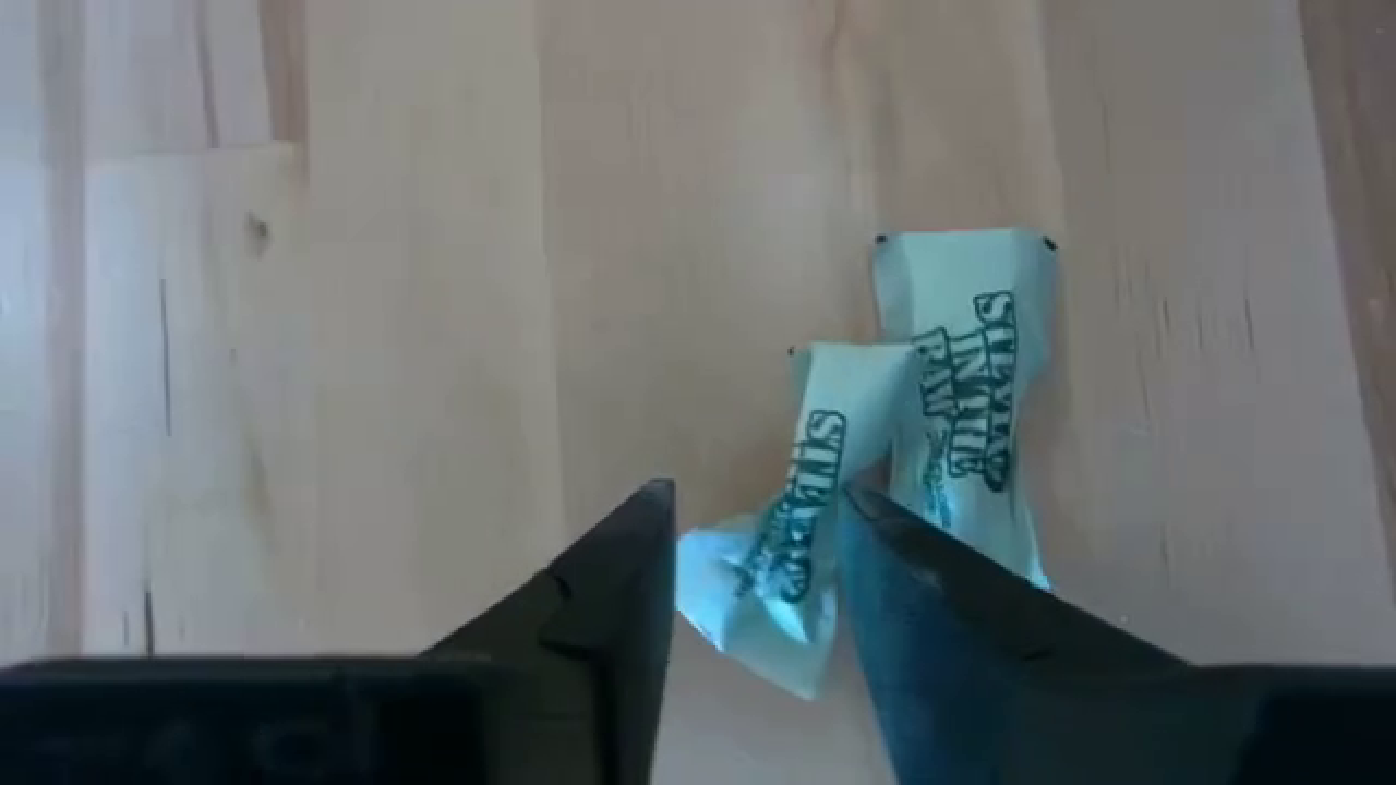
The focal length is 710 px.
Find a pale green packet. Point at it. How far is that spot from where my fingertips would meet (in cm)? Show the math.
Where the fingertips would meet: pixel (768, 522), depth ~ 11.0 cm
Pale green packet: pixel (757, 596), depth ~ 11.3 cm
Forward = object depth - fingertip depth = 11.3 - 11.0 = 0.3 cm
Right of the fingertips ~ -0.1 cm
Down from the fingertips ~ 1.3 cm
Total distance = sqrt(forward**2 + right**2 + down**2) = sqrt(0.3**2 + (-0.1)**2 + 1.3**2) = 1.3 cm
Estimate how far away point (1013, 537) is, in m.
0.11
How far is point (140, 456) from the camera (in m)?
0.13
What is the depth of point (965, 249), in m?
0.12
